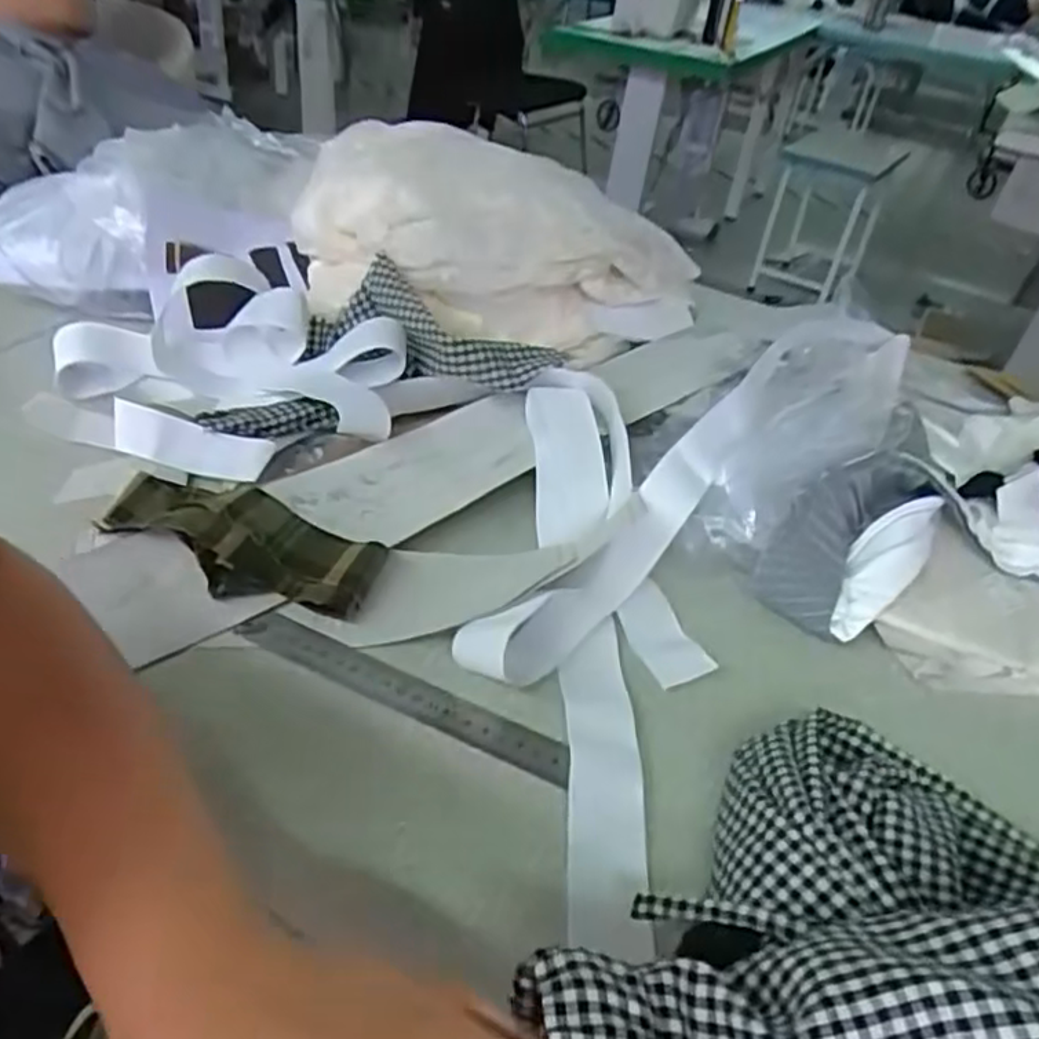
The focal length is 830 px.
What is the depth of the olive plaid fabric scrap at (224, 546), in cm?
50.5
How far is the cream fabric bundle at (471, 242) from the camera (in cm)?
73.2
